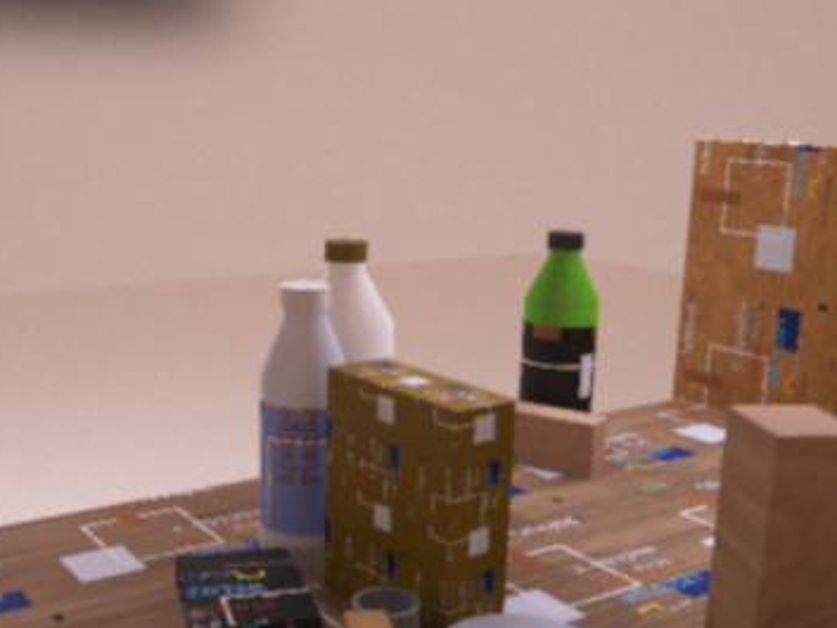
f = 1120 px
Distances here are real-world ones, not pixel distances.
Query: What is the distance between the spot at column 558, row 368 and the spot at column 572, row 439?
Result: 7 centimeters
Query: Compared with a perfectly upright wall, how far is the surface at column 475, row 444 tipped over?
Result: 0°
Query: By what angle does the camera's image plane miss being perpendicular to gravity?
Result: 79°
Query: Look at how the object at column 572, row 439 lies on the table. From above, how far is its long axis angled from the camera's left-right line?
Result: 30°
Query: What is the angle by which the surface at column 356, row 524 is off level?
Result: 90°
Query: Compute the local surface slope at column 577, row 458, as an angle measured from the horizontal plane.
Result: 90°
